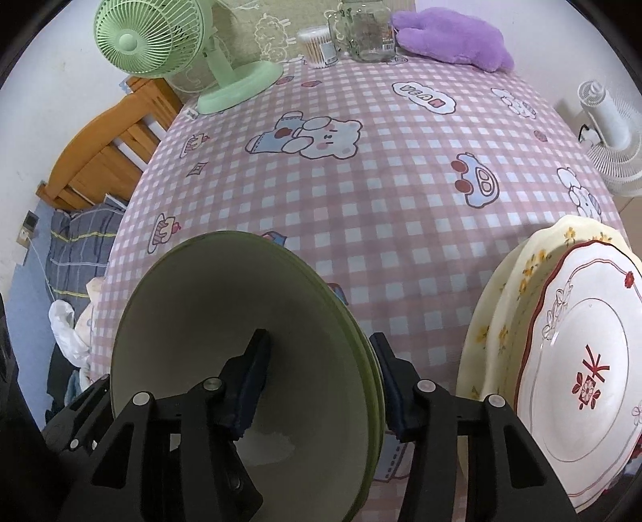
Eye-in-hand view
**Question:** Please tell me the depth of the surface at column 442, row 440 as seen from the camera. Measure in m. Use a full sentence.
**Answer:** The camera is separated from the surface at column 442, row 440 by 0.050 m.

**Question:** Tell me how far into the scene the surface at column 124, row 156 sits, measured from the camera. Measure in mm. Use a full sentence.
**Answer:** The estimated depth of the surface at column 124, row 156 from the camera is 542 mm.

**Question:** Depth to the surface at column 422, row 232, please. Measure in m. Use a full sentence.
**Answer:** Looking through the camera, the surface at column 422, row 232 is about 0.176 m away.

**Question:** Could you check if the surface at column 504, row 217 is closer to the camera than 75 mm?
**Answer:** no

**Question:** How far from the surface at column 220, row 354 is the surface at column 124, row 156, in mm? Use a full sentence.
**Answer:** Measured in 3D, the distance from the surface at column 124, row 156 to the surface at column 220, row 354 is 828 mm.

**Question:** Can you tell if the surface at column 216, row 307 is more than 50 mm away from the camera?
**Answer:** yes

